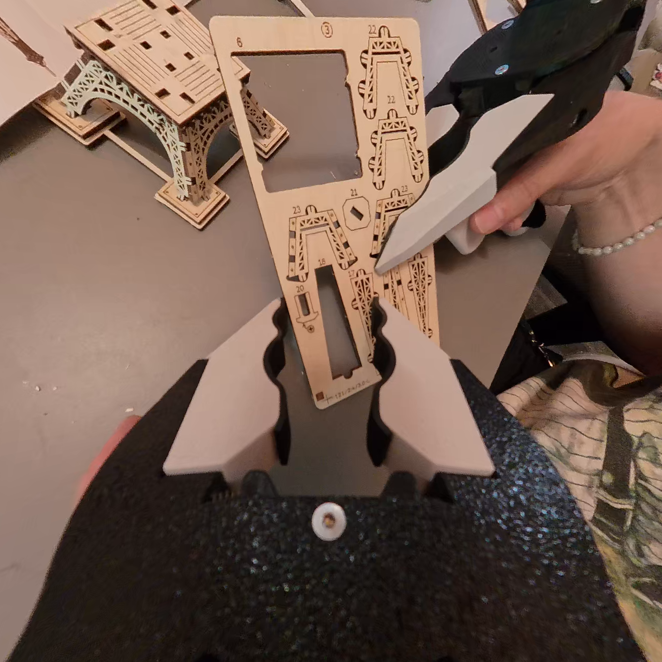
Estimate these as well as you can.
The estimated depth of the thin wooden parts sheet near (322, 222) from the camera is 0.128 m.
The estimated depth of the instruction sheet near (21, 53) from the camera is 0.117 m.
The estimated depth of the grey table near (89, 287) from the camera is 0.125 m.
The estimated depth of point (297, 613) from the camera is 0.040 m.
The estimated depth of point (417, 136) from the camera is 0.134 m.
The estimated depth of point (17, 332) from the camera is 0.114 m.
